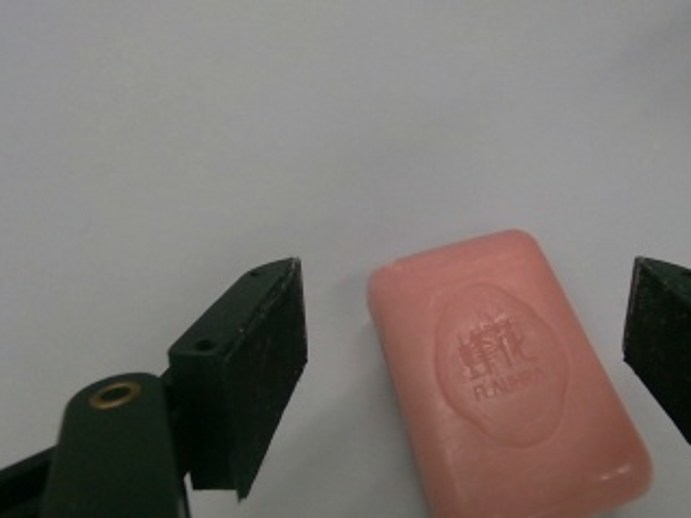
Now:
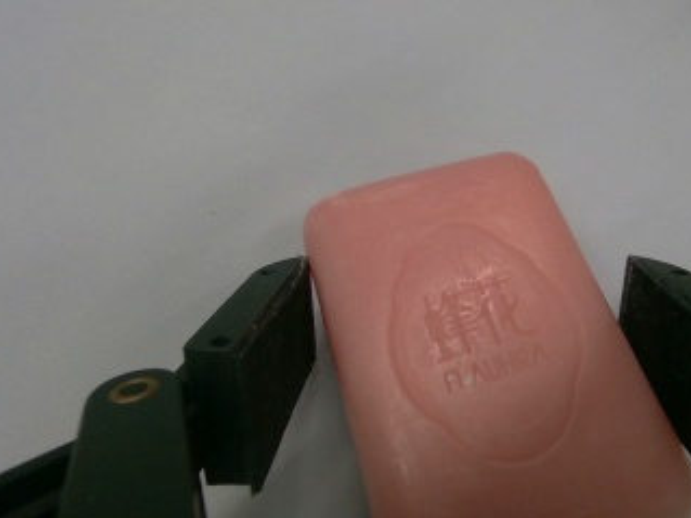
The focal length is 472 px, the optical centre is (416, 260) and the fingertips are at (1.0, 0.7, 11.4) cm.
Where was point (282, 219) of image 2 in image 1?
[346, 276]
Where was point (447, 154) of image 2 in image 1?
[468, 227]
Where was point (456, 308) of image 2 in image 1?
[481, 343]
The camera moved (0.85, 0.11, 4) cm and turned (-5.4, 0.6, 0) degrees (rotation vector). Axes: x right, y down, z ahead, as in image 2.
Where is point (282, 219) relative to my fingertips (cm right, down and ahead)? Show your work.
Same point in image 1: (346, 276)
Lens distortion: small
With the camera's turn undone = (346, 276) rotated by (5.4, -0.6, 0) degrees = (341, 231)
Disparity in x = 341 − 282 = 59 px
Pixels from centre = 341 − 416 = -75 px
Depth = (focal length × move right − pixels from centre × move ahead) ÷ disparity = (472 × 0.85 − (-75) × 4) ÷ 59 = (401.2 − (-300)) ÷ 59 = 701.2 ÷ 59 = 11.9 cm
Right of the camera = (x − centre x) × depth ÷ focal length = (282 − 416) × 11.9 ÷ 472 = -3.4 cm
Down from the camera = (y − centre y) × depth ÷ focal length = (219 − 260) × 11.9 ÷ 472 = -1.0 cm
Offset = (right, down, depth) − fingertips = (-3.4, -1.0, 11.9) − (1.0, 0.7, 11.4) = (-4.4, -1.7, 0.5) cm
Between the fingers? maybe
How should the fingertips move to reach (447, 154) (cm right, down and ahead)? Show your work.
Same point in image 1: (468, 227)
Lens distortion: small
With the camera's turn undone = (468, 227) rotated by (5.4, -0.6, 0) degrees = (464, 182)
Disparity in y = 182 − 154 = 28 px
Pixels from centre = 182 − 260 = -78 px
Depth = (focal length × move down − pixels from centre × move ahead) ÷ disparity = (472 × 0.11 − (-78) × 4) ÷ 28 = (51.92 − (-312)) ÷ 28 = 363.92 ÷ 28 = 13.0 cm
Right of the camera = (x − centre x) × depth ÷ focal length = (447 − 416) × 13.0 ÷ 472 = 0.9 cm
Down from the camera = (y − centre y) × depth ÷ focal length = (154 − 260) × 13.0 ÷ 472 = -2.9 cm
Offset = (right, down, depth) − fingertips = (0.9, -2.9, 13.0) − (1.0, 0.7, 11.4) = (-0.1, -3.6, 1.6) cm
Between the fingers? no
